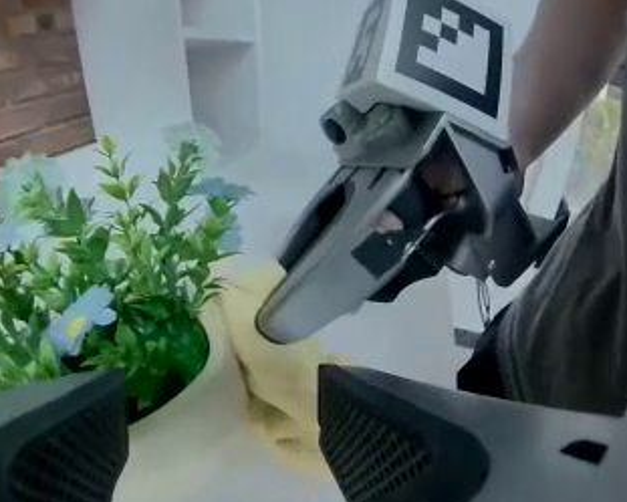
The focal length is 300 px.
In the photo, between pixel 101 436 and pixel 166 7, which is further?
pixel 166 7

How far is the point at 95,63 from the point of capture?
0.372 meters

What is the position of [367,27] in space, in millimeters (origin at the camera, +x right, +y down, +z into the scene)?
(36, -118, 145)

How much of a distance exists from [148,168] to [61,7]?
395mm

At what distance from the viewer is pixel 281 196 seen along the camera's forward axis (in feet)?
1.567

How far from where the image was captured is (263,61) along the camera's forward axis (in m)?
0.595

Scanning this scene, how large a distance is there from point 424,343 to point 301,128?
55.1cm

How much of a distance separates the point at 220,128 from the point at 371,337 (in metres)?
0.617

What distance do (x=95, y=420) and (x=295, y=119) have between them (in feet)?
2.259

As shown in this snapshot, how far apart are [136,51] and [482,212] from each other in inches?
19.41

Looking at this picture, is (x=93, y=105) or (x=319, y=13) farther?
(x=319, y=13)

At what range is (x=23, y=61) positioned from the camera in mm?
313

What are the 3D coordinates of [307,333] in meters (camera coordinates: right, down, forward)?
(-0.002, 0.041, 0.154)

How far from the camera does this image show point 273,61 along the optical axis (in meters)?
0.593

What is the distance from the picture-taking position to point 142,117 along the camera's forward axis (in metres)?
0.415

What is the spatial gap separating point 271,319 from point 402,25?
0.475 feet

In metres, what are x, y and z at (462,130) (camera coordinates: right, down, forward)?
(0.064, -0.048, 0.121)

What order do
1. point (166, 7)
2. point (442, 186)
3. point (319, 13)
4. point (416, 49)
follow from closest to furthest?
1. point (416, 49)
2. point (442, 186)
3. point (166, 7)
4. point (319, 13)

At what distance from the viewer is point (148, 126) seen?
421 millimetres

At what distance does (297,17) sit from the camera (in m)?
0.532

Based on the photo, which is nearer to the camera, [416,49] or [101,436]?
[101,436]

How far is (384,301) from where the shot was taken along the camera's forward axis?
20.9cm

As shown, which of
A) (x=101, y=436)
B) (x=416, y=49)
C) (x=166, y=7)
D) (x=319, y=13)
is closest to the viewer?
(x=101, y=436)
